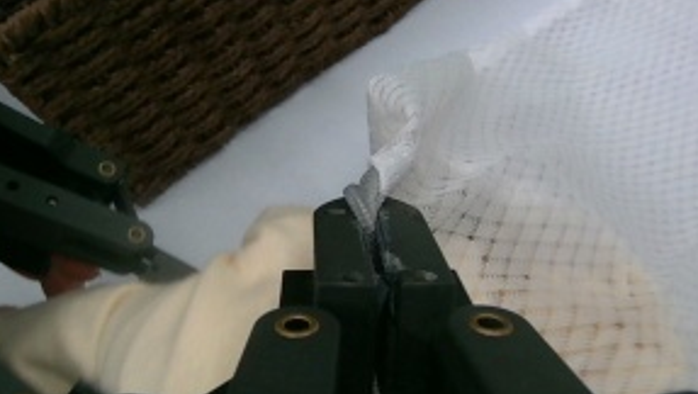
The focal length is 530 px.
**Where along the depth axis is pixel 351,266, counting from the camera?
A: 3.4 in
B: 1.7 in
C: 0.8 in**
A

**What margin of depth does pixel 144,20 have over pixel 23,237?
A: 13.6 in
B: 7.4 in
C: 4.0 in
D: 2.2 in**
C

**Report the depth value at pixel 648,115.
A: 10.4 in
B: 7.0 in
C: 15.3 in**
A

